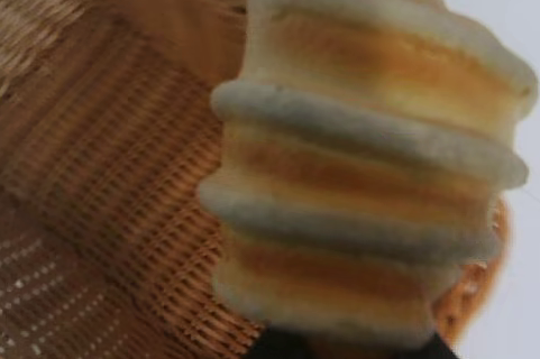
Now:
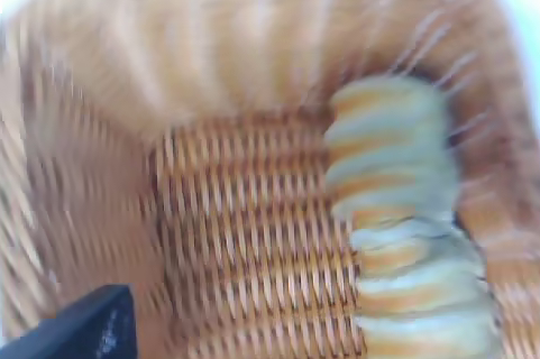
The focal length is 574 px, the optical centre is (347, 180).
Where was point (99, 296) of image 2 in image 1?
on the gripper
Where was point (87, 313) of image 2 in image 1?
on the gripper
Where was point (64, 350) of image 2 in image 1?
on the gripper
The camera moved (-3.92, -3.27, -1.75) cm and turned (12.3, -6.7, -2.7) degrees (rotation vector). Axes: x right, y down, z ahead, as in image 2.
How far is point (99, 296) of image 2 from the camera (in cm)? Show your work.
Same point in image 1: it moves with the camera, so can't triangulate
Depth ≈ 10.9 cm
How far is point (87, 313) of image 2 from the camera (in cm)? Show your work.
Same point in image 1: it moves with the camera, so can't triangulate
Depth ≈ 10.1 cm
